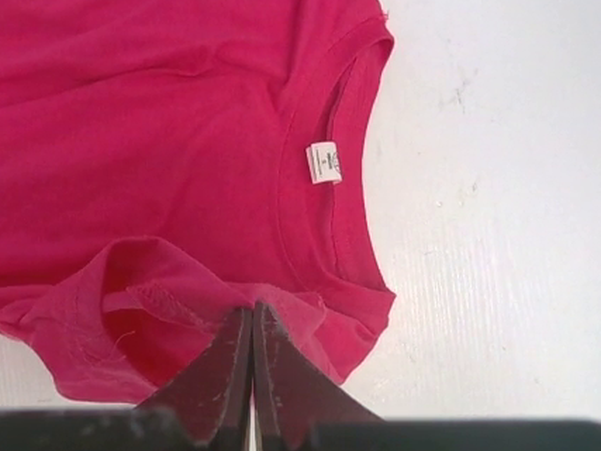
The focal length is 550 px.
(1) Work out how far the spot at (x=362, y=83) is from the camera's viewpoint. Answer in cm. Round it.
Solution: 39 cm.
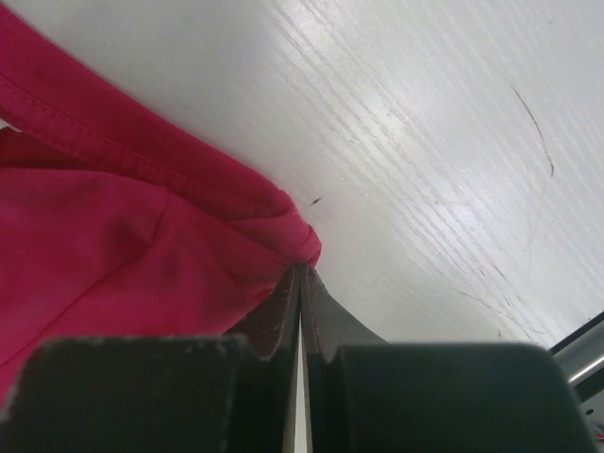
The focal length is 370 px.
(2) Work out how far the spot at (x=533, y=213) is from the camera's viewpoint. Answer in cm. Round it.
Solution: 17 cm.
